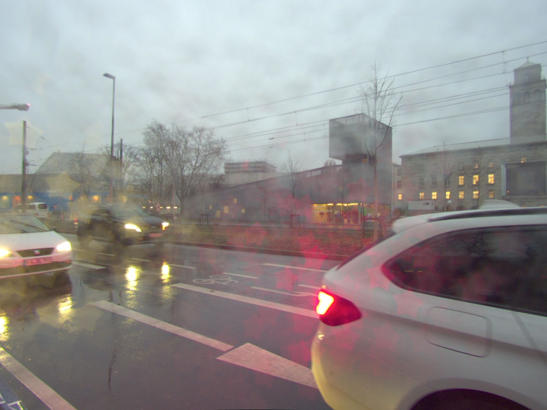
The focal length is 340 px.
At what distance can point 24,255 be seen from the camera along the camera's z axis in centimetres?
676

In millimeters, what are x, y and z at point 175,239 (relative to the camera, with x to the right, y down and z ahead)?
(-4332, 1493, 14859)

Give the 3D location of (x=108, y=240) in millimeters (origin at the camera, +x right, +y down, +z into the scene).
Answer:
(-6091, 1281, 12302)

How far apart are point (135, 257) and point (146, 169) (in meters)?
56.4

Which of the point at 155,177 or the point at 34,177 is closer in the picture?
the point at 34,177

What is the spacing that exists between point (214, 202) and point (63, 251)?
174 feet

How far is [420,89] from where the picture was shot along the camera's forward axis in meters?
2.02

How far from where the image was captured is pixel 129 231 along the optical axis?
1213cm

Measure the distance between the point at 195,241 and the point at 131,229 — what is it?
8.61 ft

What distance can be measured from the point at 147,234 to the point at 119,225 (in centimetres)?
101

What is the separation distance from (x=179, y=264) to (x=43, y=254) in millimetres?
10245

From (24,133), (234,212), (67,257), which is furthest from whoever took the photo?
(234,212)

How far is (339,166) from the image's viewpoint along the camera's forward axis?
44313 millimetres

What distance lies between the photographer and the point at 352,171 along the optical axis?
4315 centimetres

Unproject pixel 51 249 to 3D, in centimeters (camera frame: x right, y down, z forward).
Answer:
(-480, 93, 715)

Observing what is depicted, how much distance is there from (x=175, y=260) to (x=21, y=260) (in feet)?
33.7

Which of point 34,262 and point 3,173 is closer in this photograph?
point 34,262

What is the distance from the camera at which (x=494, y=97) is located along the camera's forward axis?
174 centimetres

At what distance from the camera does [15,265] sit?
21.9 ft

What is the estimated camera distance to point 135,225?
12.3 meters

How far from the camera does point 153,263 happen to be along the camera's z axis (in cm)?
1248

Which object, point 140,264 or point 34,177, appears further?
point 34,177

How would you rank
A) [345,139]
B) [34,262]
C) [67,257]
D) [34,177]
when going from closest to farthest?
1. [34,262]
2. [67,257]
3. [34,177]
4. [345,139]
